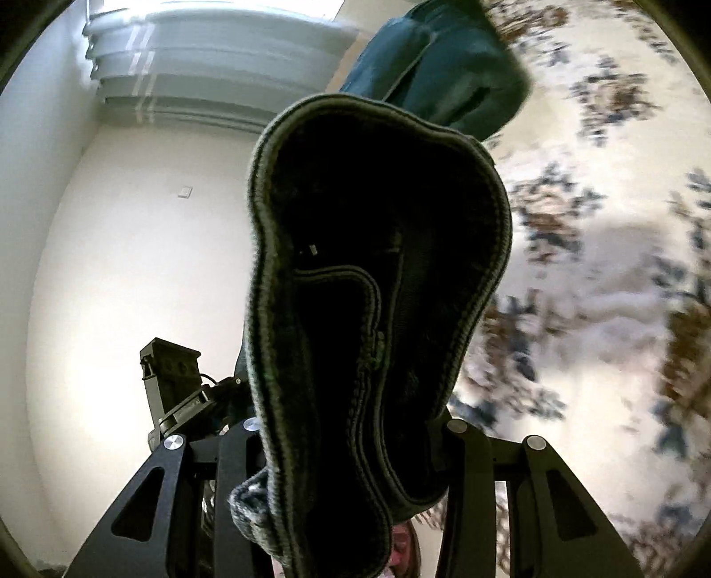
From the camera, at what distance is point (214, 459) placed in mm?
67

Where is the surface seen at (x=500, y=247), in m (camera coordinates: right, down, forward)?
(0.047, -0.017, 0.080)

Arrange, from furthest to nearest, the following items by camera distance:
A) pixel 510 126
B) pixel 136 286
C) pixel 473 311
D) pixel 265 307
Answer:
pixel 136 286, pixel 510 126, pixel 473 311, pixel 265 307

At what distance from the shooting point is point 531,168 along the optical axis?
38.7 centimetres

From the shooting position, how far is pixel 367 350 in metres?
0.074

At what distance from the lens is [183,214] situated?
1.868m

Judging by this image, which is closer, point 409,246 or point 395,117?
point 395,117

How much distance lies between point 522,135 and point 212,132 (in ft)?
8.723

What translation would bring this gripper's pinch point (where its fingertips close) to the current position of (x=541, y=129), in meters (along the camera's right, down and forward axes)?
(0.350, -0.360, 0.225)

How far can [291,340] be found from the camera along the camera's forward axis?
2.46 inches

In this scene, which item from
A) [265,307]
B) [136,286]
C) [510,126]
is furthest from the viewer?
[136,286]

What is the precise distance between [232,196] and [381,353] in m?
2.413

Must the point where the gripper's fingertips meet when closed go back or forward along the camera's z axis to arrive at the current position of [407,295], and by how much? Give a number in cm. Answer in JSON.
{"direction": "back", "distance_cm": 3.8}

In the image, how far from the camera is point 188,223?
1.883m

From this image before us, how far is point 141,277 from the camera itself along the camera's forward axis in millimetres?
1683

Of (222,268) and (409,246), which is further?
(222,268)

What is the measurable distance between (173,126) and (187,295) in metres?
1.754

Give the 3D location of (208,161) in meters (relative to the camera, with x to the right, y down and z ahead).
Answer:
(-1.334, -1.252, 1.971)

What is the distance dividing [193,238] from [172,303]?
1.787 ft

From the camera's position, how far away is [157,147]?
5.818ft

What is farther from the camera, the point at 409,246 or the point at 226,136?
the point at 226,136

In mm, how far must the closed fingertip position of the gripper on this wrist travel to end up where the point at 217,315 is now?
2068

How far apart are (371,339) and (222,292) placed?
2140mm

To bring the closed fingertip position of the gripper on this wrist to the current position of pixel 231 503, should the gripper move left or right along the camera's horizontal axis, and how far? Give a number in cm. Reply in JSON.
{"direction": "left", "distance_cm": 3.2}

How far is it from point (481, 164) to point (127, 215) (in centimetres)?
264.2

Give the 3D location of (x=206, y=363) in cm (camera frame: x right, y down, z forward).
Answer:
(-113.0, 46.9, 180.7)

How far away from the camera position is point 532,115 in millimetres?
369
